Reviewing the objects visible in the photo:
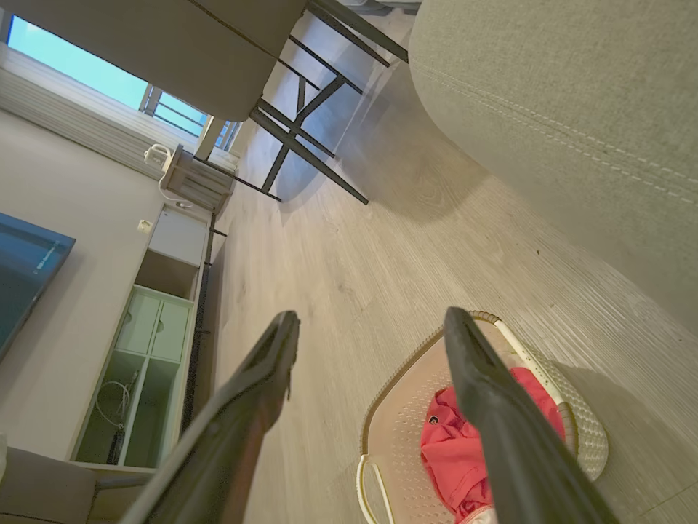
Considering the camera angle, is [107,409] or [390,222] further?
[107,409]

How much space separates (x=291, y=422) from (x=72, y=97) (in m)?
3.700

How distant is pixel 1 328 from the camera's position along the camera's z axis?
5.764 ft

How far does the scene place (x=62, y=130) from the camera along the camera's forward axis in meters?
3.304

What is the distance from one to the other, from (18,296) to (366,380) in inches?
83.07

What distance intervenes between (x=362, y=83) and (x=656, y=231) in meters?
1.581

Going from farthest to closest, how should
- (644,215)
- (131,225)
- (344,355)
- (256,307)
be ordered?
(131,225)
(256,307)
(344,355)
(644,215)

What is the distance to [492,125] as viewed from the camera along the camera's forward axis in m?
0.292

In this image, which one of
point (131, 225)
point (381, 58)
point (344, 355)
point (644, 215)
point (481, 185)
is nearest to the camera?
point (644, 215)

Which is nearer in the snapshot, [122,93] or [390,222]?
[390,222]

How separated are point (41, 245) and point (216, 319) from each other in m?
1.177

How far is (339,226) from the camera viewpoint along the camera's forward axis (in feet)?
4.086

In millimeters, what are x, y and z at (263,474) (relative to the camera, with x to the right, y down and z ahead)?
(-251, 628, 1059)

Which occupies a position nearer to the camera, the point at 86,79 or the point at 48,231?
the point at 48,231

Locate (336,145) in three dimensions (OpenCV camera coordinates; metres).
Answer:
(-0.055, -0.513, 1.570)

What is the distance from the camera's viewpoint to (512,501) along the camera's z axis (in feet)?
0.198

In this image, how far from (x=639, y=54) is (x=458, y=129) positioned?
20.9 cm

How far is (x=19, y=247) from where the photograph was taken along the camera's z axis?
2.159m

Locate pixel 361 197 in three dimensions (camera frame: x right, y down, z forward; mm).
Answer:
(41, -205, 1127)

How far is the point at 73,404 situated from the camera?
1.791 metres

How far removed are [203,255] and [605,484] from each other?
8.491 ft

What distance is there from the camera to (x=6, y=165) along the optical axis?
274.1 cm

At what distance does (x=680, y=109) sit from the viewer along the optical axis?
152 millimetres
